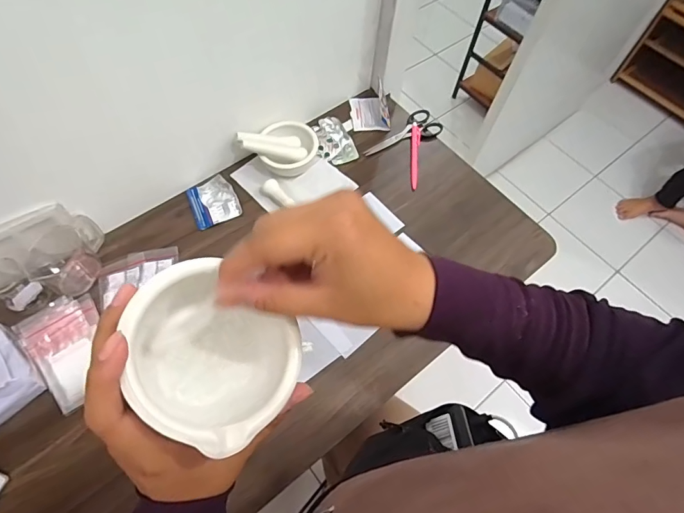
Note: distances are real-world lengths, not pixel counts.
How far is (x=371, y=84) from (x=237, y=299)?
0.681 metres

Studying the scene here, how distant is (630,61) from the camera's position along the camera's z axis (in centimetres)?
192.2

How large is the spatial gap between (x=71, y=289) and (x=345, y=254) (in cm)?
56.2

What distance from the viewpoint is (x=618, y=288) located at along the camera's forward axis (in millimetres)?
1534

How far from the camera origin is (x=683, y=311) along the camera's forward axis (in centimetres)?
152.7

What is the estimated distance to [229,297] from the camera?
0.221 metres

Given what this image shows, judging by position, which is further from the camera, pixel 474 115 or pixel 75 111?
pixel 474 115

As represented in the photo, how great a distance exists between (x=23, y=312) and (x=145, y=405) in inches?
20.12

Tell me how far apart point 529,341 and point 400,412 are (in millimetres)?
461

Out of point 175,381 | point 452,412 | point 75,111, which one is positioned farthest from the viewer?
point 75,111

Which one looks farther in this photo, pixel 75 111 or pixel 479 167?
pixel 479 167

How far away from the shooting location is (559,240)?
1.633 m

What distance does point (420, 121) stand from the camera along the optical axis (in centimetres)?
78.1

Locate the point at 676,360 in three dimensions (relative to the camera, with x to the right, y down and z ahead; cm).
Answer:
(20.0, 6.2, 25.5)

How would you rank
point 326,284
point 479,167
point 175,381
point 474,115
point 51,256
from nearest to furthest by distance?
point 326,284, point 175,381, point 51,256, point 479,167, point 474,115

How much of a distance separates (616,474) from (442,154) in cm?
62.8

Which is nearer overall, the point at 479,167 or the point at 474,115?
the point at 479,167

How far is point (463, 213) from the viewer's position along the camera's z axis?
2.267 ft

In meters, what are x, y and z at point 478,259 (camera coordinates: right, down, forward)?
(0.214, 0.005, 0.665)

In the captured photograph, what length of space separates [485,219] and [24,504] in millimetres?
708

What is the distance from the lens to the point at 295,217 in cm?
21.0

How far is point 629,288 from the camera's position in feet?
4.932

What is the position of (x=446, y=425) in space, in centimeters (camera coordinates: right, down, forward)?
(11.0, 17.6, 44.5)
